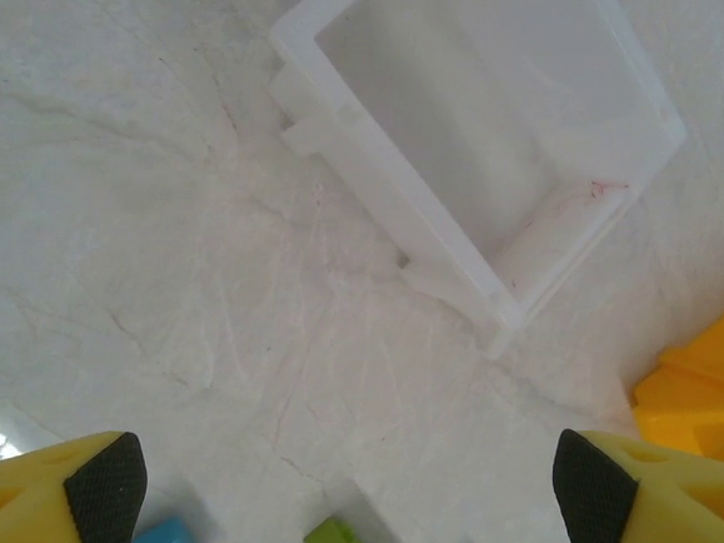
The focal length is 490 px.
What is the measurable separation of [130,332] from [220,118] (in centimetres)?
10.4

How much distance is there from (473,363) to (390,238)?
0.091 m

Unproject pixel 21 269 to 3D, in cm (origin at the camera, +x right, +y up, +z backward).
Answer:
(-14.1, 0.1, -19.7)

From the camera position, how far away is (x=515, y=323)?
0.646 feet

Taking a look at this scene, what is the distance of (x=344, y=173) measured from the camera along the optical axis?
235 millimetres

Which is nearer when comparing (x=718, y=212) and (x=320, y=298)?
(x=320, y=298)

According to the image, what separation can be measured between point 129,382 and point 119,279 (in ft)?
0.155

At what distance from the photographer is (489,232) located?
11.00 inches

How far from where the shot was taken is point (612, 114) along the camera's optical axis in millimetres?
227

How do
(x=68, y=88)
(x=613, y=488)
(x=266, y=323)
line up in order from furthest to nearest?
(x=266, y=323)
(x=68, y=88)
(x=613, y=488)

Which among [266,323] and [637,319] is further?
[637,319]

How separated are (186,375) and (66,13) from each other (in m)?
0.161

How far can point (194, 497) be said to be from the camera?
0.236 meters

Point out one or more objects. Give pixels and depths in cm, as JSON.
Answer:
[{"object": "white tray", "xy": [490, 108], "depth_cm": 26.9}]

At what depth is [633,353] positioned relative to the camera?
1.090ft

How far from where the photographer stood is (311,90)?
0.156 metres

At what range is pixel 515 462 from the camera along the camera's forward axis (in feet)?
1.010

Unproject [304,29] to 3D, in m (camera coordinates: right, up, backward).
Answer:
(-0.018, 0.075, -0.151)
